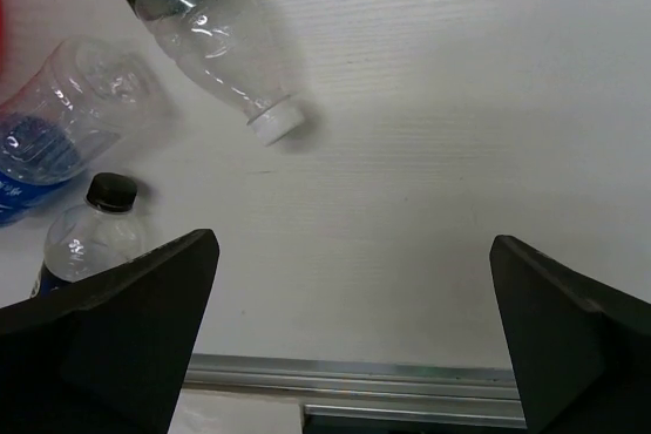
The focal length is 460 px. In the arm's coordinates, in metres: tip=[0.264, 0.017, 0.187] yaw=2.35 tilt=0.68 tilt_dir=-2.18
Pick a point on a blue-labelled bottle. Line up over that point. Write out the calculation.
Blue-labelled bottle: at (86, 99)
Spot straight below the gripper: (401, 162)
Gap right in the picture: about -0.190 m
Gap up in the picture: about 0.043 m
Picture right, in the arm's axes = (cos(yaw), sin(yaw)) = (cos(2.35), sin(2.35)) = (-0.703, 0.711)
Picture up, in the arm's axes = (-sin(yaw), cos(yaw)) = (-0.711, -0.703)
Move = gap right * picture right + gap up * picture up = -0.190 * (-0.703, 0.711) + 0.043 * (-0.711, -0.703) = (0.103, -0.165) m
Target = tip + move = (0.264, 0.017) + (0.103, -0.165) = (0.367, -0.148) m
Distance to move = sqrt(0.103^2 + (-0.165)^2) = 0.195 m
Already lined up (within 0.02 m)? 0.195 >= 0.02, so no
